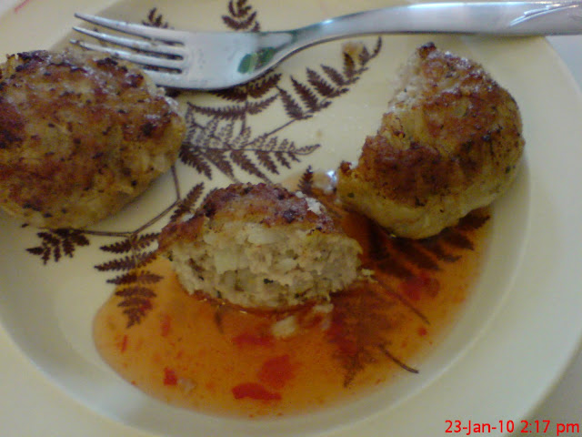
The depth of the halved meatball located at <261, 248> is 20.2 centimeters.
Looking through the camera, the red chili flake in sauce located at <255, 391> is about 20.7 centimeters away.
As far as I can tell, the surface at <463, 159> is 20.6 centimeters from the camera.
From where the picture was taken, the surface at <103, 159> is about 22.1 centimeters away.
Seen from the camera, the surface at <555, 102> lies at a depth of 21.8 centimeters.
The surface at <111, 91> sits 22.6 centimeters from the camera.
